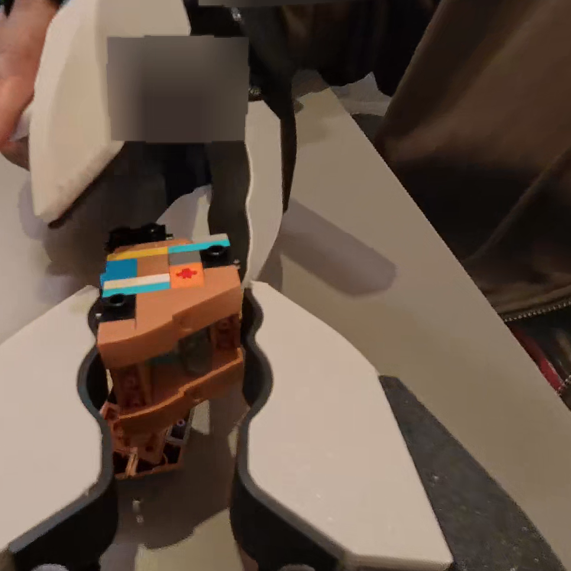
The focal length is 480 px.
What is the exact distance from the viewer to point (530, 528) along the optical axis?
7.3 centimetres

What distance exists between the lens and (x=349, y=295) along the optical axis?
250mm

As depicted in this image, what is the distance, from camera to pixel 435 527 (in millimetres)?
70

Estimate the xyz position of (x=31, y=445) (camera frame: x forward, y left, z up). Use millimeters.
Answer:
(69, 42, -26)

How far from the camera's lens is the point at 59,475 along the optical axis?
6.5 centimetres

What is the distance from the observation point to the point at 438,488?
0.249 ft

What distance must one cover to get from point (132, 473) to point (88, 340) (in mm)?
72

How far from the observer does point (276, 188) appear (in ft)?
0.59

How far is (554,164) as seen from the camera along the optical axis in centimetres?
27.9

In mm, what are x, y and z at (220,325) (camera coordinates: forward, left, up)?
(115, 17, -10)

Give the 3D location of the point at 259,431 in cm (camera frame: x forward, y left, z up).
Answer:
(8.0, 0.5, -2.5)

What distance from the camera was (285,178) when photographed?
0.19 m

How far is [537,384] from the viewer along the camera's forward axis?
0.797 feet
